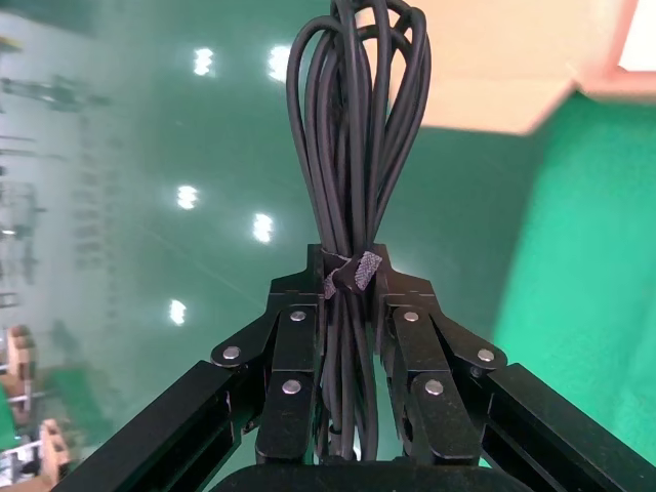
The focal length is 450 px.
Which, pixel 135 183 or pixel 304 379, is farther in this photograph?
pixel 135 183

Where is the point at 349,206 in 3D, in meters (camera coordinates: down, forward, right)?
(-0.013, 0.153, 0.007)

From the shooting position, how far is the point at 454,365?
109 millimetres

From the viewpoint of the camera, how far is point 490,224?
1.439 ft

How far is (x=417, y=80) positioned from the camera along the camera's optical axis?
0.148 m

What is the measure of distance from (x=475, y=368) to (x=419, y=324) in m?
0.019

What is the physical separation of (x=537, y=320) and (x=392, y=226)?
0.608ft

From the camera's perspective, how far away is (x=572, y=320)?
392mm

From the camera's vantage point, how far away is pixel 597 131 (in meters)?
0.370

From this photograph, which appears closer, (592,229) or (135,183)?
(592,229)

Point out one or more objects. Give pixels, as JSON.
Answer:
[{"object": "data cable", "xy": [359, 133]}]

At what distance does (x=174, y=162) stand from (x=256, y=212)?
0.284m

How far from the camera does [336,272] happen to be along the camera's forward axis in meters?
0.150

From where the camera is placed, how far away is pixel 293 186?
24.95 inches

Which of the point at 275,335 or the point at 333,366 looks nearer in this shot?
the point at 275,335

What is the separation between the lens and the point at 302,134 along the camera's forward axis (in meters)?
0.152

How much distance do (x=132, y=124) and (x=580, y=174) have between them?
93.6 cm

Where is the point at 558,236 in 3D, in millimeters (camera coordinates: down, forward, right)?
(-9, 397, 204)
